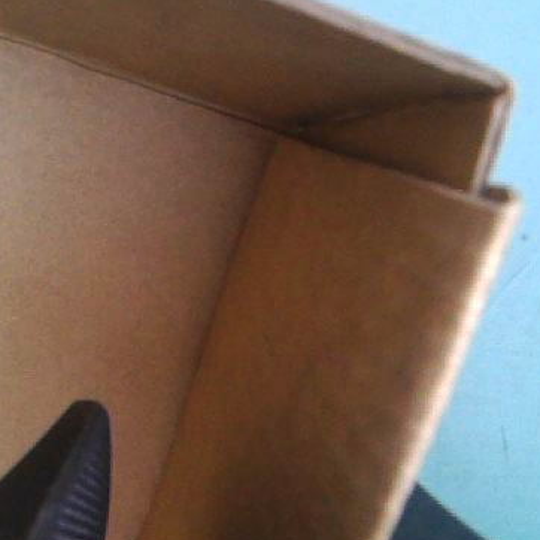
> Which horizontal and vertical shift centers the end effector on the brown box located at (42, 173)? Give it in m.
Left: 0.039 meters, then up: 0.031 meters
